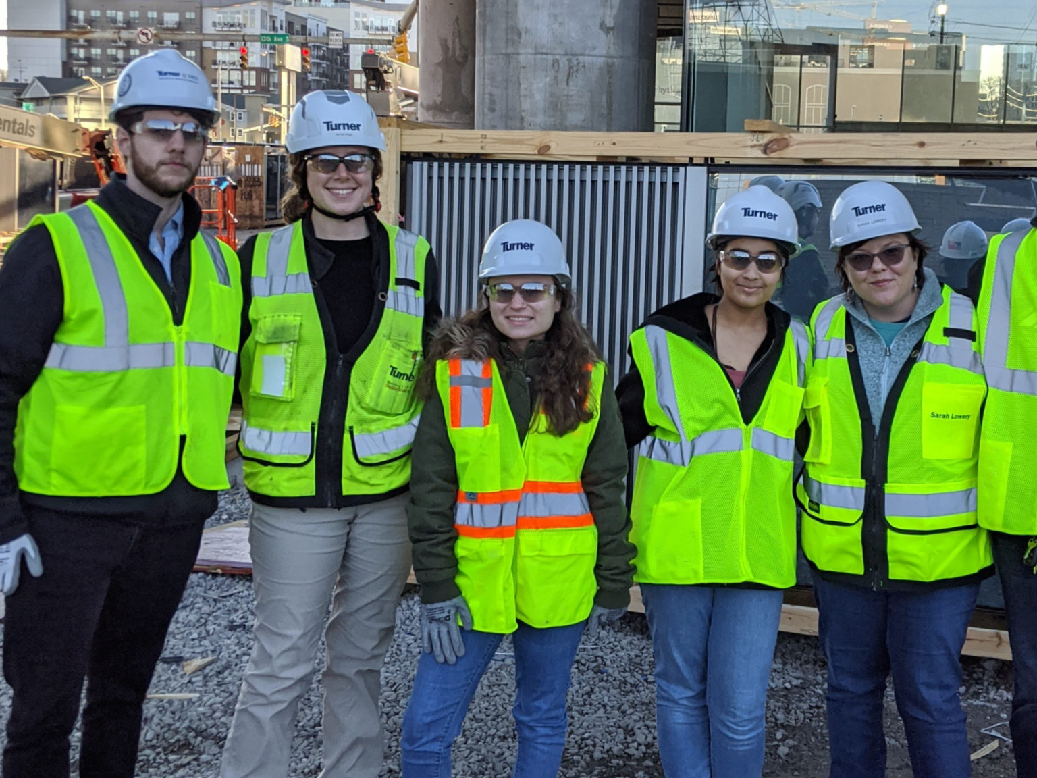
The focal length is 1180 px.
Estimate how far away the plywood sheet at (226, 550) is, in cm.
629.7
